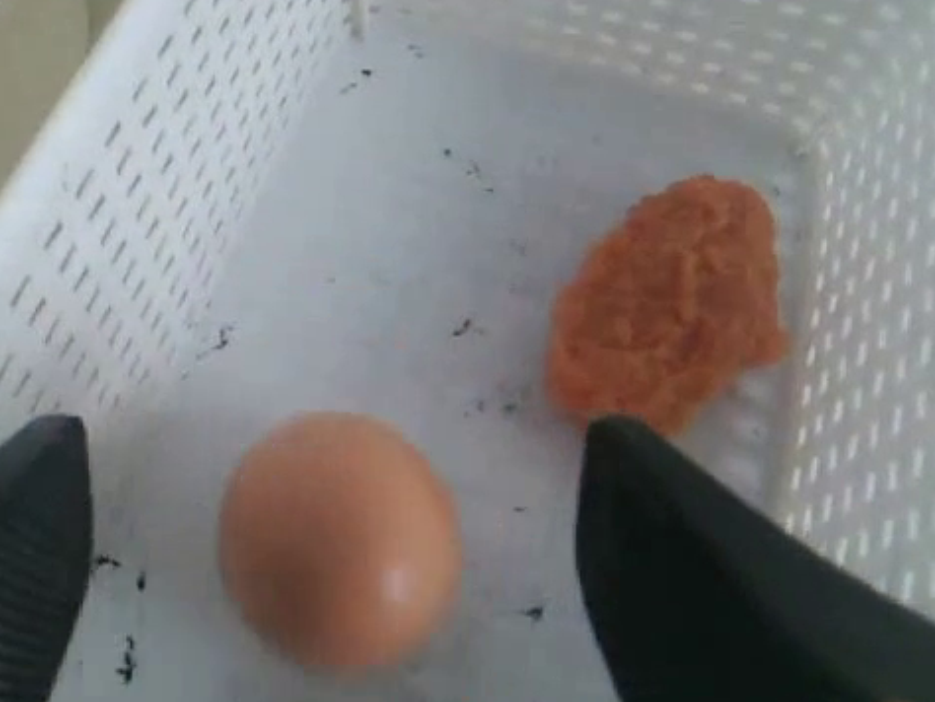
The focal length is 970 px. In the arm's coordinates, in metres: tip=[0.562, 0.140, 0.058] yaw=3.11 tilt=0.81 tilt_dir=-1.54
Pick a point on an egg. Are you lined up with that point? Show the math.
Egg: pixel (340, 541)
Where the gripper would land, going straight down: (350, 531)
Offset right in the picture ≈ -0.002 m
Offset up in the picture ≈ -0.001 m
Picture right, in the arm's axes = (cos(yaw), sin(yaw)) = (cos(3.11), sin(3.11)) = (-1.000, 0.032)
Picture up, in the arm's axes = (-sin(yaw), cos(yaw)) = (-0.032, -1.000)
Move = offset right × picture right + offset up × picture up = -0.002 × (-1.000, 0.032) + (-0.001) × (-0.032, -1.000) = (0.002, 0.001) m
Target = tip + move = (0.562, 0.140) + (0.002, 0.001) = (0.564, 0.141) m
Length of the move = √(0.002² + 0.001²) = 0.002 m
Lined up (within 0.02 m)? 0.002 < 0.02, so yes
